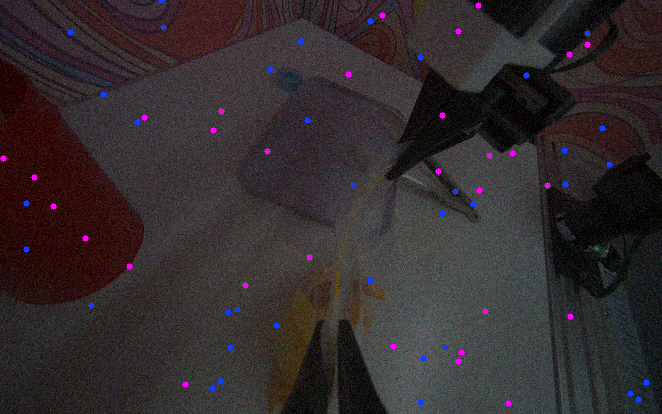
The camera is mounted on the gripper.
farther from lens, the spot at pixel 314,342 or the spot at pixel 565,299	the spot at pixel 565,299
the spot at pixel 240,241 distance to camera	27.4 centimetres
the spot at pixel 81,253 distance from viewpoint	18.7 centimetres
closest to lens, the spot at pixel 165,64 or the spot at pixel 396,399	the spot at pixel 396,399
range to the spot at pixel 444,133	16.8 centimetres
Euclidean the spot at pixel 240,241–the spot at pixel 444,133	23.5 centimetres
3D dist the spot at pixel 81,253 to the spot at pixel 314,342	22.4 centimetres
